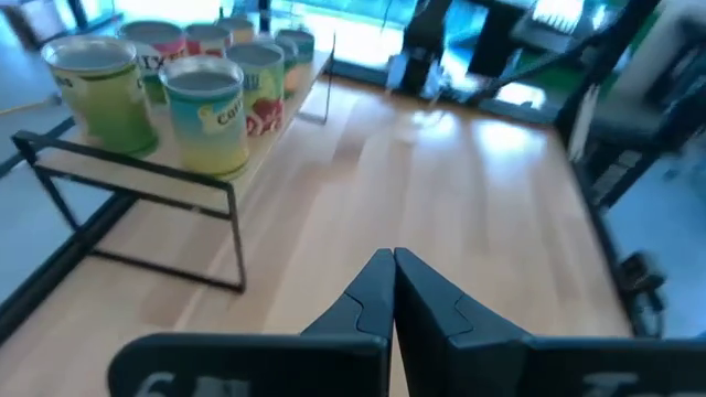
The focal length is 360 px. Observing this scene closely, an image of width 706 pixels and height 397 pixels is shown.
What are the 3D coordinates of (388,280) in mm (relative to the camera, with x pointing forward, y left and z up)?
(81, -7, -18)

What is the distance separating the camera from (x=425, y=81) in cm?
81.8

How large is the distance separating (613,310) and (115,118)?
0.646 metres

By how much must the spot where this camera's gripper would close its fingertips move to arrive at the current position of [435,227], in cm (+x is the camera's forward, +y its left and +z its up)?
(44.6, -11.3, -2.1)

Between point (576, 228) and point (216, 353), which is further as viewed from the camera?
point (576, 228)

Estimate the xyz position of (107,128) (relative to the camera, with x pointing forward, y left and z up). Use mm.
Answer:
(323, 227, 68)

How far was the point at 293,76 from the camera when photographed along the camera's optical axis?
18.62 inches

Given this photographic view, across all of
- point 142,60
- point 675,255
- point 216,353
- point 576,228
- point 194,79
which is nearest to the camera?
point 216,353

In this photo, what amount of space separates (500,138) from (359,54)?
16.16 inches

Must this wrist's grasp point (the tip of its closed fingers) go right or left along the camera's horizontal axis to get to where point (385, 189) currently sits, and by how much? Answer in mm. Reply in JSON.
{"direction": "right", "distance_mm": 39}

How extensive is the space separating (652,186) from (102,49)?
9.264ft

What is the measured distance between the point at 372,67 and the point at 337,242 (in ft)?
1.725

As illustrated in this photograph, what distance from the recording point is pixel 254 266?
463 mm

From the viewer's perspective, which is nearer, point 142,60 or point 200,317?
point 142,60

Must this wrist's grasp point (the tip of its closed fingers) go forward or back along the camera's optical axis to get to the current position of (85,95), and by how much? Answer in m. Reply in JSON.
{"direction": "forward", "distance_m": 0.188}

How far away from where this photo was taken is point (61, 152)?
0.333 m

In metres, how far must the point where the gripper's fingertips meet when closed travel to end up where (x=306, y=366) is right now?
0.075

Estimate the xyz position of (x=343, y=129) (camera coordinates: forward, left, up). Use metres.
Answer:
(0.703, 0.025, 0.143)

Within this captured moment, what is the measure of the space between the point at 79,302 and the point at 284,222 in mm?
254

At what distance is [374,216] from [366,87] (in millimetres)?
403

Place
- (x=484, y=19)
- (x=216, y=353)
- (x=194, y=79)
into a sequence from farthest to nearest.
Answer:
(x=484, y=19)
(x=194, y=79)
(x=216, y=353)

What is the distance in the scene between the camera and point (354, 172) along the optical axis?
24.40 inches

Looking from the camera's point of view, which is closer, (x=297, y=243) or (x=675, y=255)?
(x=297, y=243)

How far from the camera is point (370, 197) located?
581 mm

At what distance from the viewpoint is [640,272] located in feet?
1.640

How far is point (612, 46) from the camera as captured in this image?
0.701 metres

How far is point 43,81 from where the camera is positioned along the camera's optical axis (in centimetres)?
200.6
